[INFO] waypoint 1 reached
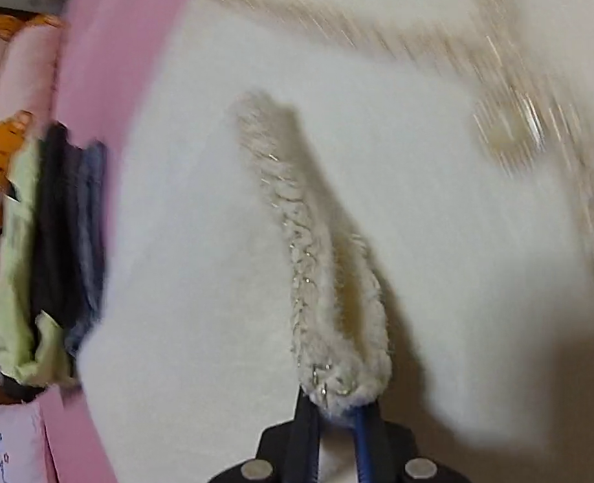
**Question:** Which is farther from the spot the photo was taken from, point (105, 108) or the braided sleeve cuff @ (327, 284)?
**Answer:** Point (105, 108), it's more distant.

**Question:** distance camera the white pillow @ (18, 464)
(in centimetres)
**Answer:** About 65.8 cm.

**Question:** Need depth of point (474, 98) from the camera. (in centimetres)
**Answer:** 11.8 cm.

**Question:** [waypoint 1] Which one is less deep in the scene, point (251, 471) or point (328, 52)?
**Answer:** Point (251, 471) is nearer.

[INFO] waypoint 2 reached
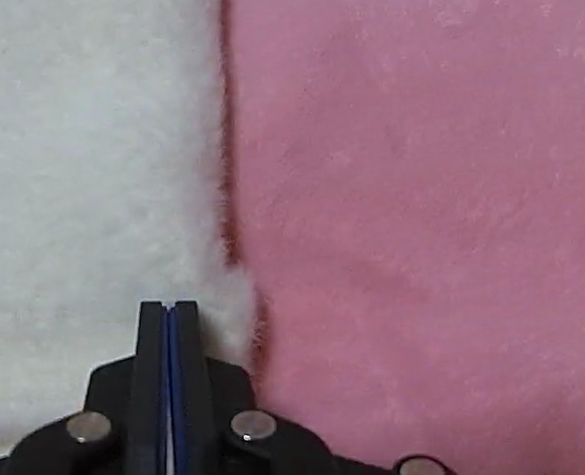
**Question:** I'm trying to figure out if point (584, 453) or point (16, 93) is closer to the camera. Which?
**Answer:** Point (584, 453).

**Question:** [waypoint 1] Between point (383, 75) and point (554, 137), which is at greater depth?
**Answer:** Probably point (383, 75).

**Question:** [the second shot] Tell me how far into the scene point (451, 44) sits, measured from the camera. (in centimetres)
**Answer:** Close to 16.3 cm.

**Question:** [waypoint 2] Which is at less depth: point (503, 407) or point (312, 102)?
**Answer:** That would be point (503, 407).

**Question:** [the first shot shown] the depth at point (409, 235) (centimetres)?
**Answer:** Approximately 13.3 cm.

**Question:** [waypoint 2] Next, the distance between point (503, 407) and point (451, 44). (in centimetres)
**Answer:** About 10.9 cm.

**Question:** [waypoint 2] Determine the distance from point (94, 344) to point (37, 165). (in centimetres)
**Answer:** Straight line: 5.8 cm.

